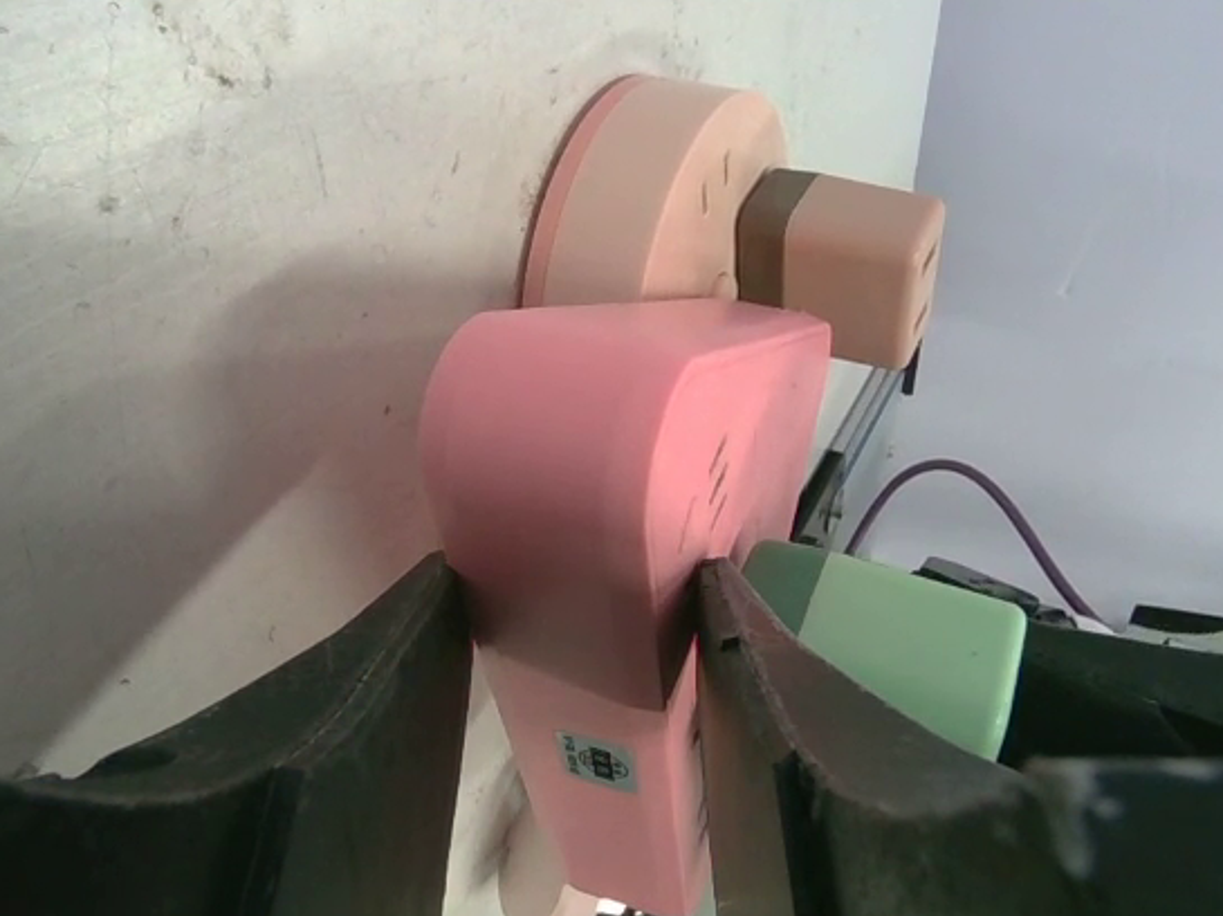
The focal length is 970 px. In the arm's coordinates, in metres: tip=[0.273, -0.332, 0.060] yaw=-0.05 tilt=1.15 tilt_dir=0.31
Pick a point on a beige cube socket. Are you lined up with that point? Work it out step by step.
Beige cube socket: at (840, 239)
Where the gripper would land if lowered vertically: (322, 491)
Offset right in the image ≈ 0.117 m
Offset up in the image ≈ 0.018 m
Image right, in the arm's axes = (cos(yaw), sin(yaw)) = (cos(-0.05), sin(-0.05)) = (0.999, -0.050)
Image up, in the arm's axes = (-sin(yaw), cos(yaw)) = (0.050, 0.999)
Move = offset right × image right + offset up × image up = 0.117 × (0.999, -0.050) + 0.018 × (0.050, 0.999) = (0.118, 0.012) m
New position = tip + move = (0.273, -0.332) + (0.118, 0.012) = (0.391, -0.320) m
Length of the move = √(0.118² + 0.012²) = 0.119 m
Lined up (within 0.02 m)? 0.119 ≥ 0.02, so no
